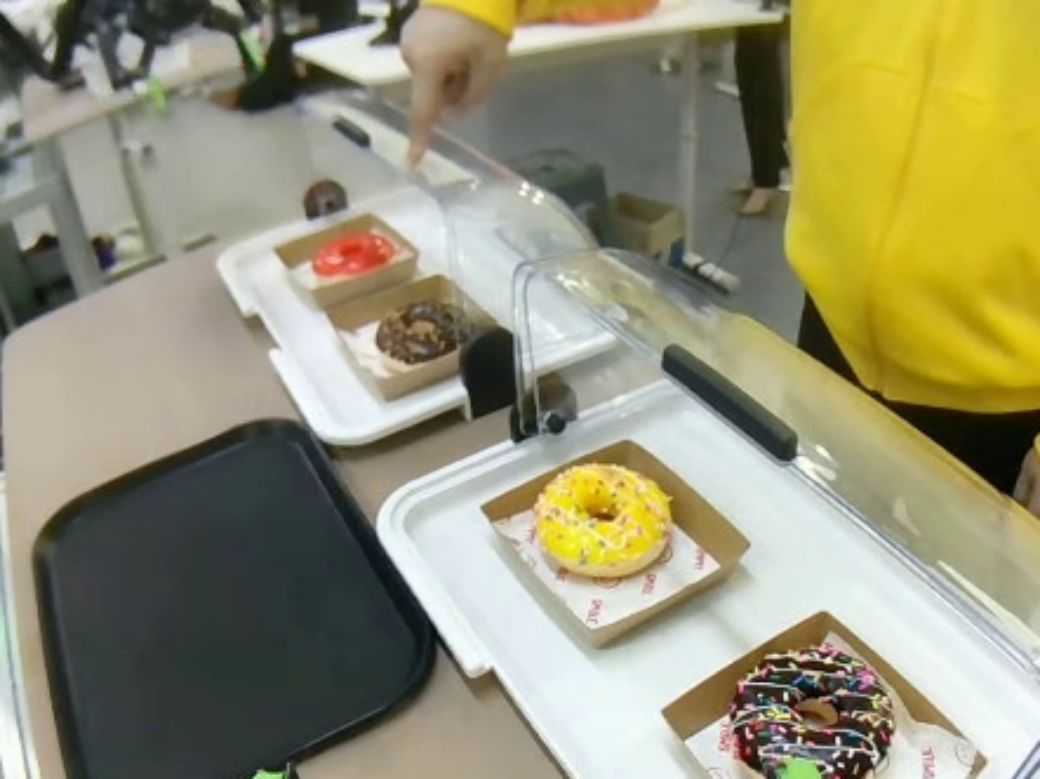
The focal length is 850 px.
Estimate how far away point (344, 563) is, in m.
0.599
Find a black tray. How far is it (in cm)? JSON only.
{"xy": [229, 622], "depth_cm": 56.3}
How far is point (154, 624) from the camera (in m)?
0.562
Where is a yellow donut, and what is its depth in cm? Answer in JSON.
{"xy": [601, 516], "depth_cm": 58.3}
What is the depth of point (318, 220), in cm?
98.0
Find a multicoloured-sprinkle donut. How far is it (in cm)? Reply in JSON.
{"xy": [815, 704], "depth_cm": 44.9}
